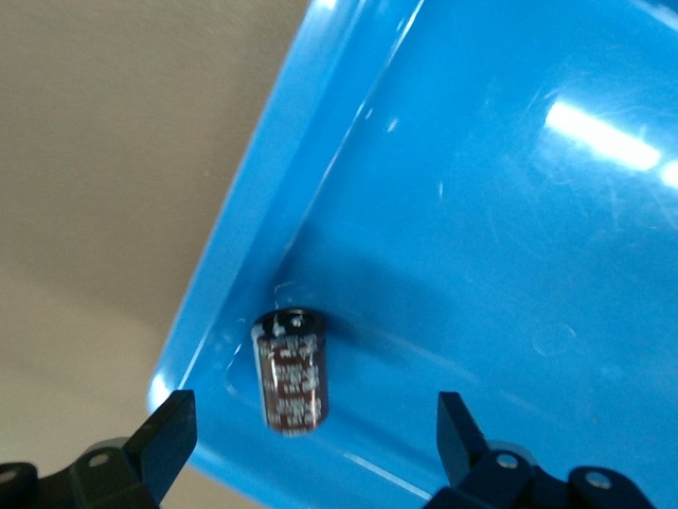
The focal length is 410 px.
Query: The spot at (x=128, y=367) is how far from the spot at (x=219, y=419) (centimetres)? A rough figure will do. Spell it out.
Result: Six centimetres.
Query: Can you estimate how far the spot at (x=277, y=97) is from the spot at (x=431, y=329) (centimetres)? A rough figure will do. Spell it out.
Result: Eleven centimetres.
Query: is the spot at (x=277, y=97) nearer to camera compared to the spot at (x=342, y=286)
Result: Yep.
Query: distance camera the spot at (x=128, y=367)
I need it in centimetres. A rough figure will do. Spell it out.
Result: Twenty-one centimetres.
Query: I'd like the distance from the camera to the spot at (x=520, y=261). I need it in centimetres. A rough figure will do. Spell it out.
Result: Sixteen centimetres.
